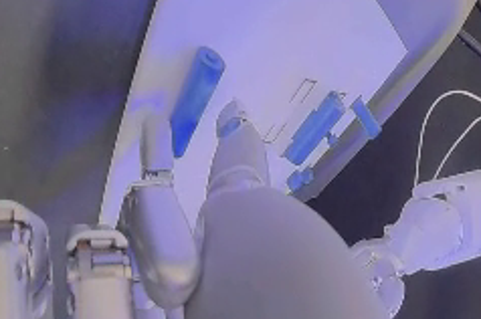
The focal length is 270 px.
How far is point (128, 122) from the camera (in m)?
0.131
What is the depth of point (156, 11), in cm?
9.4
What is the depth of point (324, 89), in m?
0.201
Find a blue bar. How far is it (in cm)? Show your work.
Location: (322, 120)
Edge pixels: (289, 160), (340, 97)
Size in the image = sqrt((340 - 289)**2 + (160 - 97)**2) = 81 px
Physical size ~ 6.2 cm
Distance from the camera = focal length * physical size / size in the image = 270 * 6.2 / 81 = 20.7 cm
